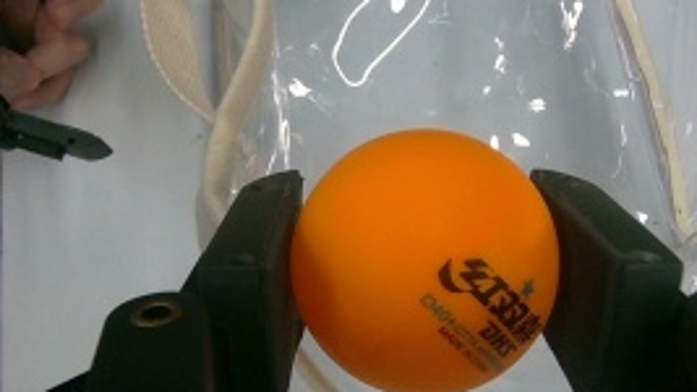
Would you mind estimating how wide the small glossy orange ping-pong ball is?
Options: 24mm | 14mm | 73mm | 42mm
42mm
